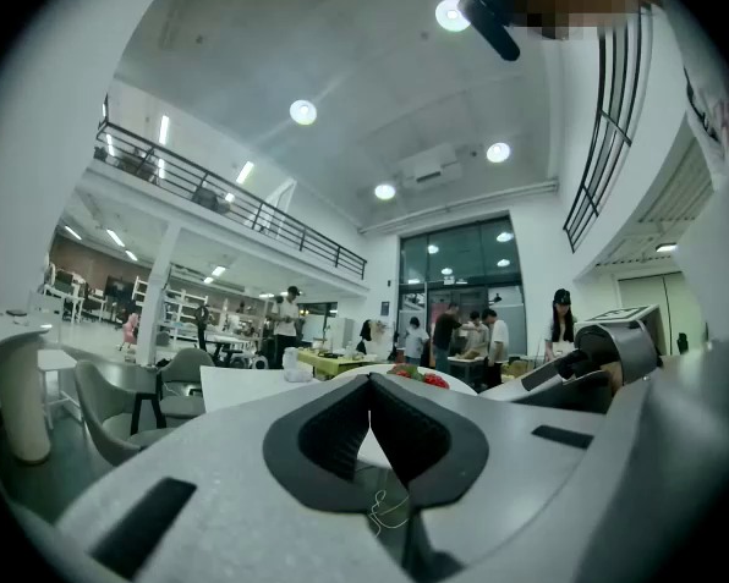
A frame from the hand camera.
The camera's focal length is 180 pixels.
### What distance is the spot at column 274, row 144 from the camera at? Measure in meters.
3.86 m.

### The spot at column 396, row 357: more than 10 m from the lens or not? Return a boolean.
False

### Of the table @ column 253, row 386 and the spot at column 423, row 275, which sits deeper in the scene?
The spot at column 423, row 275.

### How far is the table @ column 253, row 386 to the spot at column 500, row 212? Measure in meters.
6.74 m.

